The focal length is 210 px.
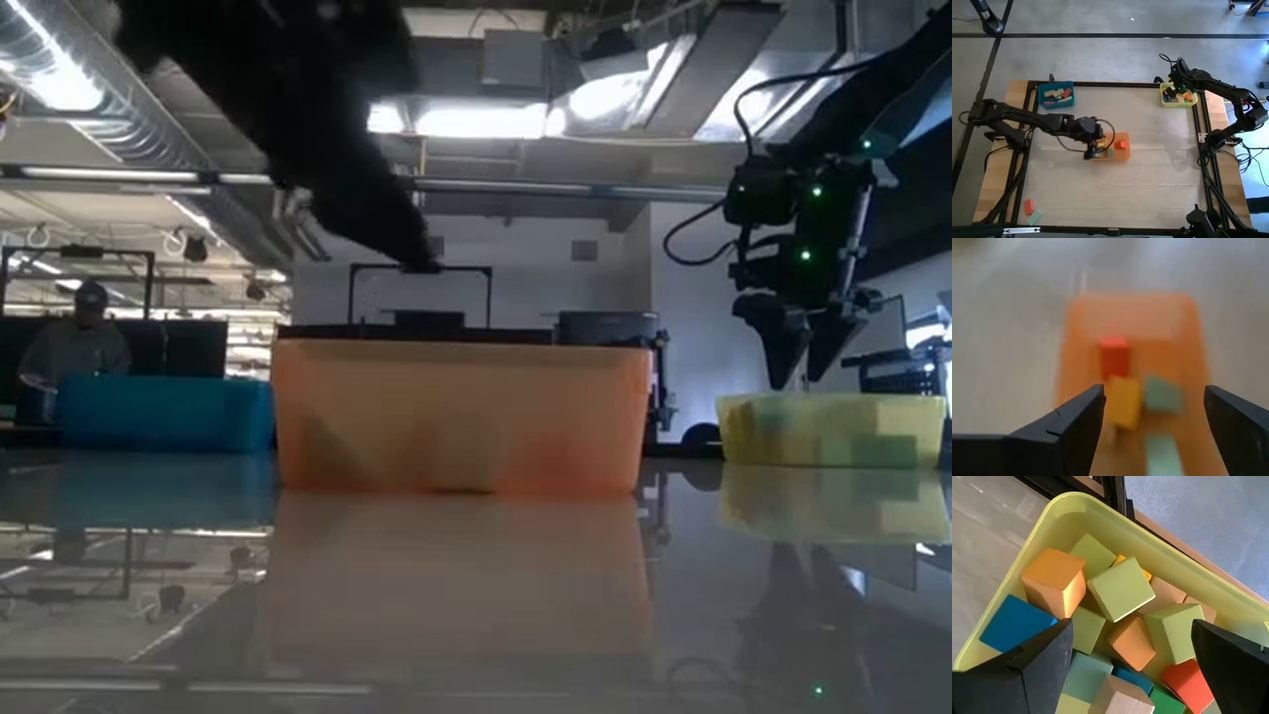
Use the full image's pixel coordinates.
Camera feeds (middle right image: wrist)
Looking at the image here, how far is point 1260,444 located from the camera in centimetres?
6.1

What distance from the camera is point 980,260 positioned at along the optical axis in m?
0.34

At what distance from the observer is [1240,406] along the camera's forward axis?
0.243 feet

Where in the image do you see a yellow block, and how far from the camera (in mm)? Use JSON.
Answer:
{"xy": [1122, 402], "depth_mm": 198}

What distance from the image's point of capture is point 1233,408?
0.247 ft

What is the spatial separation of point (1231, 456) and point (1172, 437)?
143 mm

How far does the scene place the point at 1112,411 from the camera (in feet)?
0.65

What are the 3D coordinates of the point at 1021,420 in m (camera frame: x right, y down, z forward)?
(-0.095, 0.068, 0.235)

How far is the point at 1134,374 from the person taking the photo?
24.5 cm

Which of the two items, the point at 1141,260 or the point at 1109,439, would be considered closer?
the point at 1109,439

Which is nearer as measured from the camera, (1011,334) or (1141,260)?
(1011,334)

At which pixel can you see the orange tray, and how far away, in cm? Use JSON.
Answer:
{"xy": [1131, 301], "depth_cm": 21.6}

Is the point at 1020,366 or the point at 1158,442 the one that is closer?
the point at 1158,442

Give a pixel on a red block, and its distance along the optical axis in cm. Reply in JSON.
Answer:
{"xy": [1114, 356], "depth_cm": 24.9}

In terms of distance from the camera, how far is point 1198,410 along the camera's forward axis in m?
0.22

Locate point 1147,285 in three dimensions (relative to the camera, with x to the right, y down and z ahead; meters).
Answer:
(0.053, -0.101, 0.302)

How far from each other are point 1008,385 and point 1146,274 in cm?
23.5

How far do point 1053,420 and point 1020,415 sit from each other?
0.19 m

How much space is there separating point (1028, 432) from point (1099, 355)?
0.646ft

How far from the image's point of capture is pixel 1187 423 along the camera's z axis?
0.22 m
